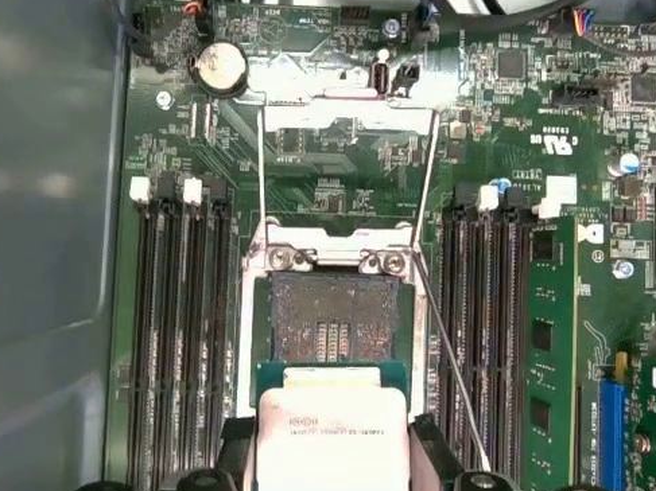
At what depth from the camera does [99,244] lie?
0.670ft

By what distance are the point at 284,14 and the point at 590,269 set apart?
168 mm

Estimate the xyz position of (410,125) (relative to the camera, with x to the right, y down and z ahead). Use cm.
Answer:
(2.8, -4.1, 18.2)

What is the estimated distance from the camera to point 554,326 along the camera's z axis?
202mm

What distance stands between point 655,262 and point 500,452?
103 millimetres

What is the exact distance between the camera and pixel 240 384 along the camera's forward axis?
216 millimetres

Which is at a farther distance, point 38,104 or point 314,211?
point 314,211

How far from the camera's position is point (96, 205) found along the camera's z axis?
0.654ft

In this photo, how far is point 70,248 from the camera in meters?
0.179

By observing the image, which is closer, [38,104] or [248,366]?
[38,104]

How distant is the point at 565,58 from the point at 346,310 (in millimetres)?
143

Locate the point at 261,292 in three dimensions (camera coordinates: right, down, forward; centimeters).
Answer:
(-2.7, 1.9, 21.7)

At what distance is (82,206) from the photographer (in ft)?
0.613

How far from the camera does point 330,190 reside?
0.730 feet

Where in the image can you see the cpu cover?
(344, 98)

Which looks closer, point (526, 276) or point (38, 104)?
point (38, 104)

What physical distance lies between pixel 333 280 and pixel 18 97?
5.03 inches

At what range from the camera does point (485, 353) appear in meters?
0.221
